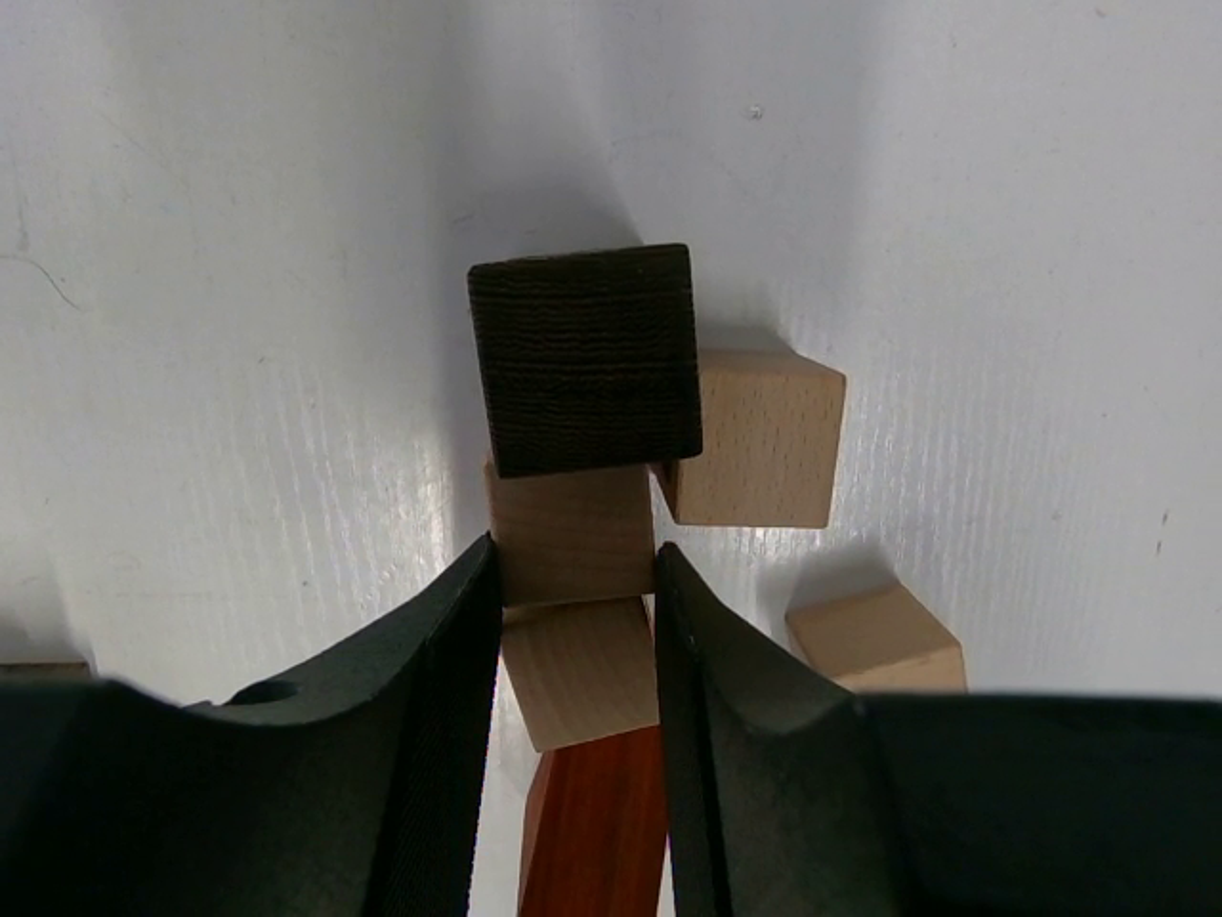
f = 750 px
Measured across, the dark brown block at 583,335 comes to 0.029 meters.
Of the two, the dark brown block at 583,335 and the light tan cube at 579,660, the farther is the light tan cube.
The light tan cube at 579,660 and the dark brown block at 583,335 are 0.069 meters apart.
